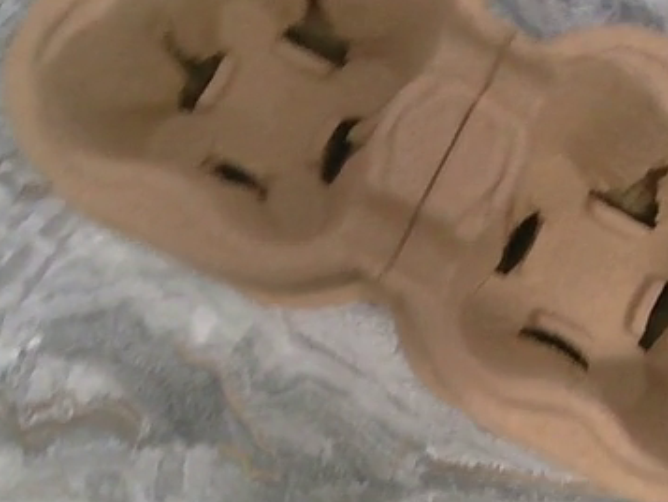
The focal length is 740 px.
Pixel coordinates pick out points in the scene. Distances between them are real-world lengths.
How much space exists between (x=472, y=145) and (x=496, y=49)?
0.084 feet

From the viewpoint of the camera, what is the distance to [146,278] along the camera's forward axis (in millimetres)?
314

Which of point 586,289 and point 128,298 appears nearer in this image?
point 586,289

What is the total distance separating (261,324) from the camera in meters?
0.302

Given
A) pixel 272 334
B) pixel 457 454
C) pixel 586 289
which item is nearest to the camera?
pixel 586 289

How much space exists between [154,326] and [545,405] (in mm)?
188

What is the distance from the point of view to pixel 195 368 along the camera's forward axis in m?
0.302

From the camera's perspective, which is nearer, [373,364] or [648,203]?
[648,203]

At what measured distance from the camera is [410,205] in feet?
0.572

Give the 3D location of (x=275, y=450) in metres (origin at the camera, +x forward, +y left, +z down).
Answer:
(0.289, 0.023, 0.079)

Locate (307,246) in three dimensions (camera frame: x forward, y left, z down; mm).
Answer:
(174, 6, -1)

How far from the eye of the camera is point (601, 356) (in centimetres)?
20.7

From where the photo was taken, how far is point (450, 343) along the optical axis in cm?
17.0

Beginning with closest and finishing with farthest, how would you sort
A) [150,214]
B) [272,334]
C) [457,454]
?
[150,214] < [457,454] < [272,334]

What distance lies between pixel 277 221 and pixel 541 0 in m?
0.182

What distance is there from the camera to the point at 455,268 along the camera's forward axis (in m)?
0.178

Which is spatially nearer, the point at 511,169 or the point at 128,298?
the point at 511,169

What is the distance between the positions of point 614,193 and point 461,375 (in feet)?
0.276

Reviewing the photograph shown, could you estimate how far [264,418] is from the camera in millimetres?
292

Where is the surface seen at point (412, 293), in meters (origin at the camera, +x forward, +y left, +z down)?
(0.171, -0.018, 0.010)

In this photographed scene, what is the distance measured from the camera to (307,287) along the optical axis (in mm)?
177

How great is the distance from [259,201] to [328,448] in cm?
11.9

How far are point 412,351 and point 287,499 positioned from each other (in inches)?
5.38
